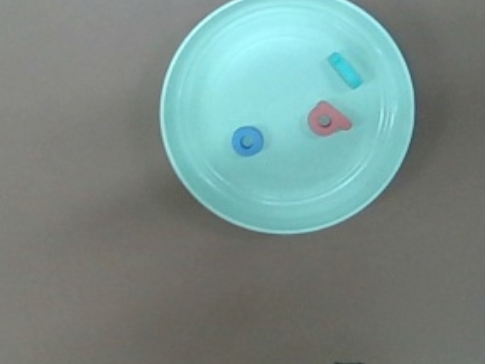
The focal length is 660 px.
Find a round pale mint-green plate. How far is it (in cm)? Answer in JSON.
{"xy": [250, 65], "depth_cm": 52.5}
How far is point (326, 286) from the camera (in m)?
0.570
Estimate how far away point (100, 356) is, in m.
0.607
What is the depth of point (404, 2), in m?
0.509
